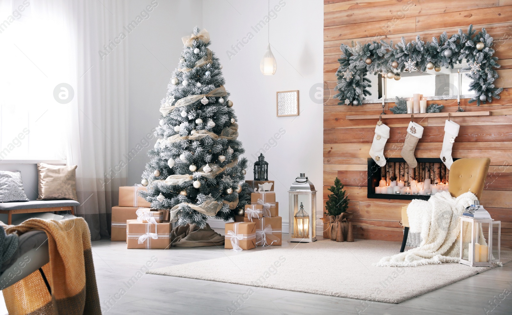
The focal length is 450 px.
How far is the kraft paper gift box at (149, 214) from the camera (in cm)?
403.5
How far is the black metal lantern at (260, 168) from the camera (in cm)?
466.8
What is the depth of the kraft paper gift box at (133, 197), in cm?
436.7
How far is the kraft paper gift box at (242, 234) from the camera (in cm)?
402.0
